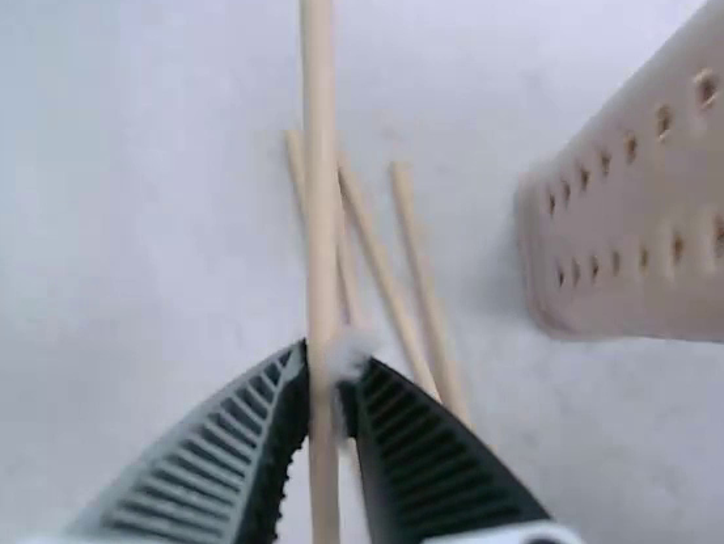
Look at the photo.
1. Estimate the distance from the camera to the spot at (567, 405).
~23.9 cm
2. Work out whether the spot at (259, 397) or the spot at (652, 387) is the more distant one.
the spot at (652, 387)
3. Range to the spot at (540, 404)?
~23.9 cm
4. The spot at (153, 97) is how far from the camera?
~25.3 cm
